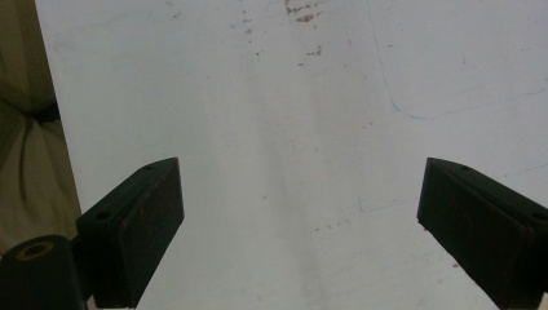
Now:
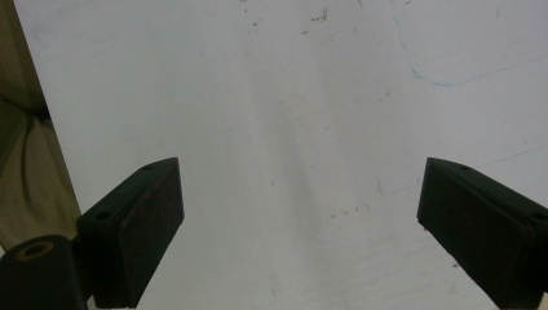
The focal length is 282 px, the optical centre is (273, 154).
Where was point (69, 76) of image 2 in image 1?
[83, 87]
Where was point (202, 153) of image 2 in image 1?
[202, 165]
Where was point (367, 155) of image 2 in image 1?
[351, 176]
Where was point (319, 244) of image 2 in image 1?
[304, 255]
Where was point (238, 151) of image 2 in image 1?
[235, 166]
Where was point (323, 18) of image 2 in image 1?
[318, 53]
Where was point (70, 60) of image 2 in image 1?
[85, 72]
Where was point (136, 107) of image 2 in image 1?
[143, 120]
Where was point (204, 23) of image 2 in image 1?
[212, 49]
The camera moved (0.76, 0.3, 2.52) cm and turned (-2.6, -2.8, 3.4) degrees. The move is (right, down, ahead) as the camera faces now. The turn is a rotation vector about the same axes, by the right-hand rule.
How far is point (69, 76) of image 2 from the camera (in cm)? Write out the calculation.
Same point in image 1: (83, 87)
Lens distortion: small
Without the rotation = (83, 87) rotated by (2.6, 2.8, -3.4) degrees = (97, 86)
Shift in x = 97 - 69 = 28 px
Pixels from centre = 97 - 273 = -176 px
Depth = (focal length * move right - pixels from centre * move ahead) / shift = (282 * 0.76 - (-176) * 2.52) / 28 = (214.32 - (-443.52)) / 28 = 657.84 / 28 = 23.5 cm
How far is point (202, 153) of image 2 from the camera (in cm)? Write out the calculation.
Same point in image 1: (202, 165)
Lens distortion: small
Without the rotation = (202, 165) rotated by (2.6, 2.8, -3.4) degrees = (217, 156)
Shift in x = 217 - 202 = 15 px
Pixels from centre = 217 - 273 = -56 px
Depth = (focal length * move right - pixels from centre * move ahead) / shift = (282 * 0.76 - (-56) * 2.52) / 15 = (214.32 - (-141.12)) / 15 = 355.44 / 15 = 23.7 cm
